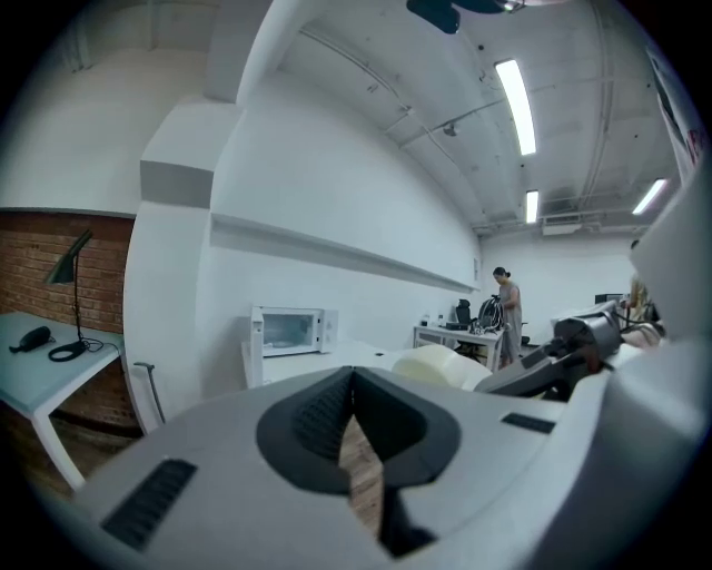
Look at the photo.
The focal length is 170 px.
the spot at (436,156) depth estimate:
1.97 m
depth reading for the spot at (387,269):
1.78 m
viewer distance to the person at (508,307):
1.88 m
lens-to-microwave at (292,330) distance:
1.03 m
